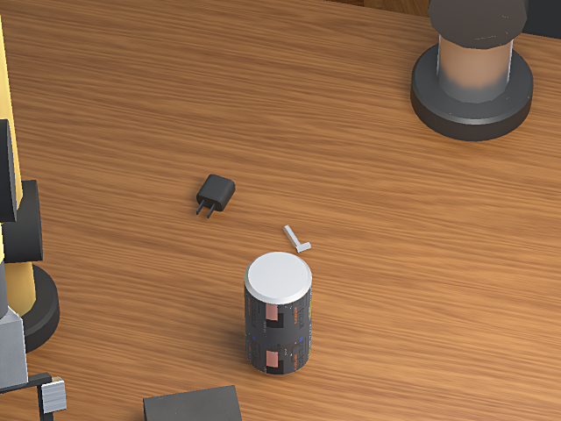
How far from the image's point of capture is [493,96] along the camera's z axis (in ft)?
8.050

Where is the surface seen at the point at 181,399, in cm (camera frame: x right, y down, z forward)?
(-9.6, 18.4, 219.6)

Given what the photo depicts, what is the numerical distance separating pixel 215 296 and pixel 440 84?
0.363 meters

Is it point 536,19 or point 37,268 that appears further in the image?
point 536,19

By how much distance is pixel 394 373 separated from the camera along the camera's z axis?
7.407ft

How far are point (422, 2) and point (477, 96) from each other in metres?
0.716

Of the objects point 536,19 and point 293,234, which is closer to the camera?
point 293,234

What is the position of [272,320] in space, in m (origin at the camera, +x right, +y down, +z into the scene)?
(-0.008, 0.107, 2.185)

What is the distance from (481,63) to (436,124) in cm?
9.3

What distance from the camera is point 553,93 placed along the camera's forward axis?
2.513 m

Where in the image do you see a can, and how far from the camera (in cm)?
[278, 313], 217.6 cm

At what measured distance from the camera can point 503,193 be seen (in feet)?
7.924

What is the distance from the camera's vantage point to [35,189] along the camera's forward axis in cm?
216.9

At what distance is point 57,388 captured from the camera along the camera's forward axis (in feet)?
5.928

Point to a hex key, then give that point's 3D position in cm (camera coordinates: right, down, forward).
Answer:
[295,241], at (1.6, 3.3, 236.2)

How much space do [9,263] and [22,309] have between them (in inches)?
3.01

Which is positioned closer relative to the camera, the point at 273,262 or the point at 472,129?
the point at 273,262

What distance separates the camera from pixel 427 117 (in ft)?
8.088

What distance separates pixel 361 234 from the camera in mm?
2377
